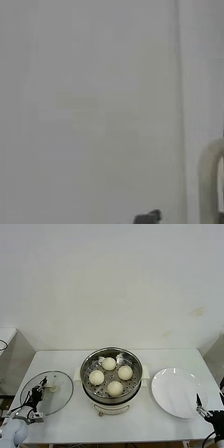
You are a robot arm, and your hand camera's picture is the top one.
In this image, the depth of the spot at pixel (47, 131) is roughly 52.4cm.
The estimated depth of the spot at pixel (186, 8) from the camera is 45.9cm.
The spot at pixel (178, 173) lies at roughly 50.7cm from the camera.
